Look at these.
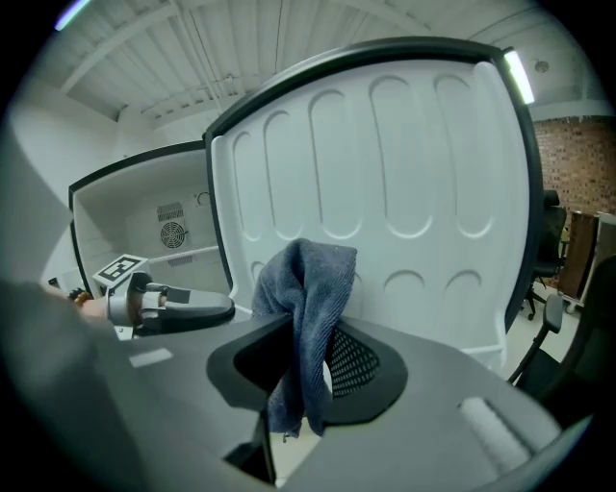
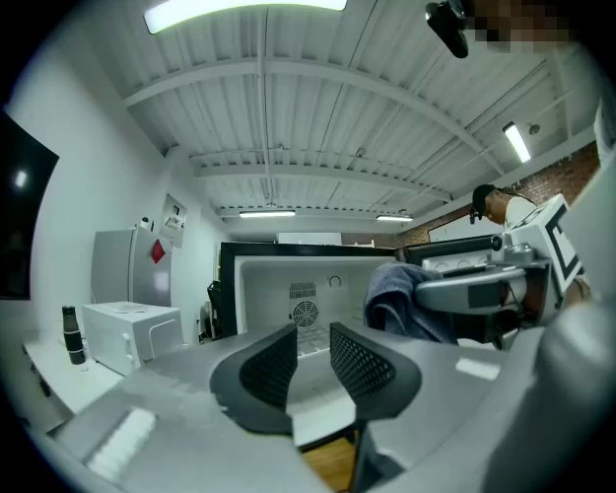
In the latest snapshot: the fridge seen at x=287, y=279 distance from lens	456 millimeters
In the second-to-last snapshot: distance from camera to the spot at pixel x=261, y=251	189 millimeters
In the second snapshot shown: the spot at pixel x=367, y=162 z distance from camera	2205 millimeters
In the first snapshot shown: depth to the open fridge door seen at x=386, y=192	112 millimeters
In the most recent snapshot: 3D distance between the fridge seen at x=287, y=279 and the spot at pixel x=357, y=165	2511 millimeters
